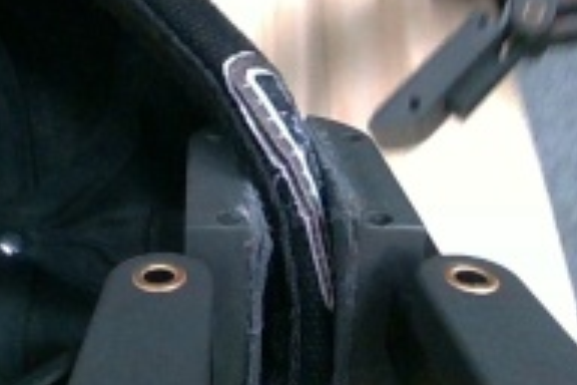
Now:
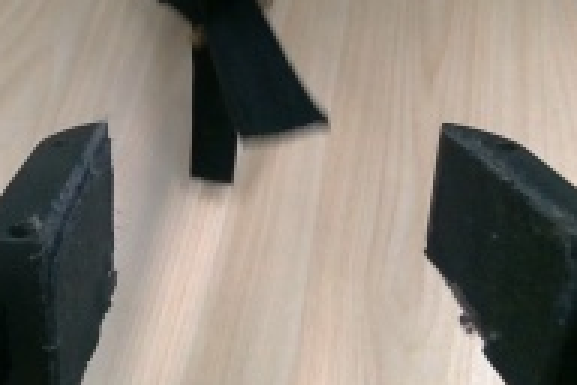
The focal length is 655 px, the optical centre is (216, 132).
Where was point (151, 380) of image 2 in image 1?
out of view
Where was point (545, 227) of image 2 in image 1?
on the gripper
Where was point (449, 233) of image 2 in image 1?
on the gripper
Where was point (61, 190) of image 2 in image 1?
on the gripper
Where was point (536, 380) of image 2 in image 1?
on the gripper
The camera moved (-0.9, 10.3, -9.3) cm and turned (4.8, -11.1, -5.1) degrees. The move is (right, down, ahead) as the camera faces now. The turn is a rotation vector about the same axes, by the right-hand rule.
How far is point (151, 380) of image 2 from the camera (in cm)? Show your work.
In image 1: out of view, so can't triangulate
Estimated depth: about 21.0 cm
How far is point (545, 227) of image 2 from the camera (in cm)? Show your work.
In image 1: it moves with the camera, so can't triangulate
Estimated depth: about 7.6 cm
